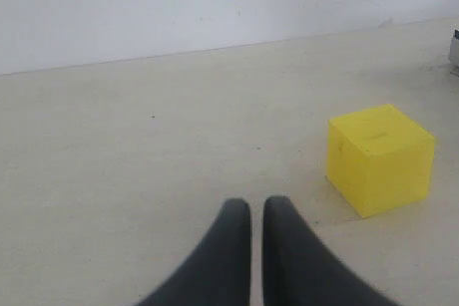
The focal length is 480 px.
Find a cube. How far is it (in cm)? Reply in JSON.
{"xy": [380, 158], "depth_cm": 36.1}
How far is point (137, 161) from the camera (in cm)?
45.2
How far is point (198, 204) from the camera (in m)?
0.400
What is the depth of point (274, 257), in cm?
8.7
